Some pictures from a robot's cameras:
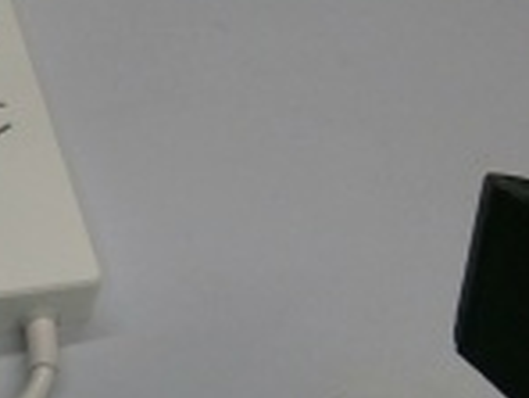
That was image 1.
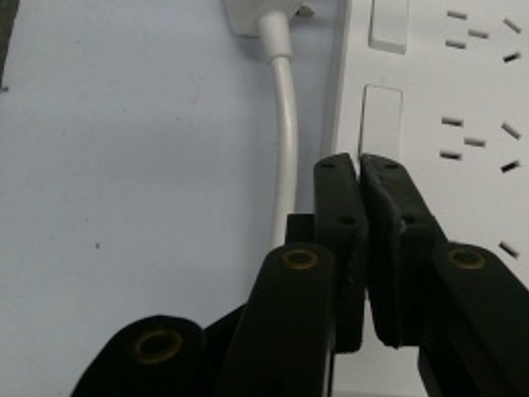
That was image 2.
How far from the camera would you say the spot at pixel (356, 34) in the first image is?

42.3 centimetres.

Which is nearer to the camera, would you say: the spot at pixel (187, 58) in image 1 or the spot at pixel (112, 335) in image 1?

The spot at pixel (112, 335) in image 1.

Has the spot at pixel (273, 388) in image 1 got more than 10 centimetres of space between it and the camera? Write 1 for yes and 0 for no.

1

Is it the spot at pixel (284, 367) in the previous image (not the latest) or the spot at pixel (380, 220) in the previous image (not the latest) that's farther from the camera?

The spot at pixel (380, 220) in the previous image (not the latest).

